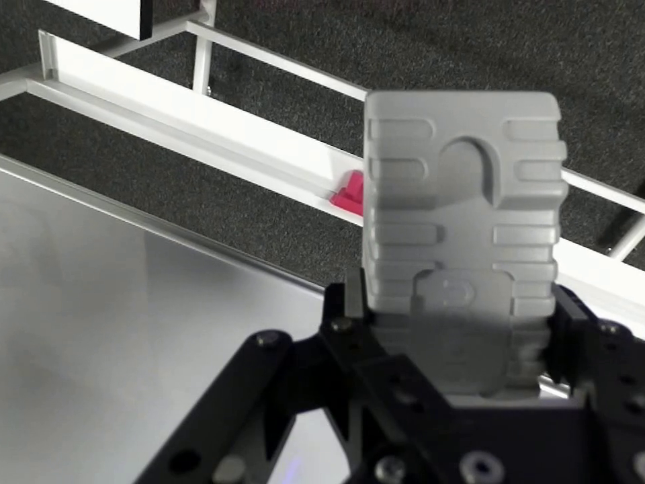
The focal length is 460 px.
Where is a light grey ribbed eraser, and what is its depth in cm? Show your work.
Position in the image: (465, 148)
Endpoints: (363, 240), (554, 243)
Size in pixels = √((554 - 363)² + (243 - 240)²) = 191 px
Physical size ≈ 5.7 cm
Depth = focal length · physical size / size in pixels = 460 · 5.7 / 191 = 13.7 cm
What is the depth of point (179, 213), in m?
1.747
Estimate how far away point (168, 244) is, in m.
0.525
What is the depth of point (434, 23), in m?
1.165
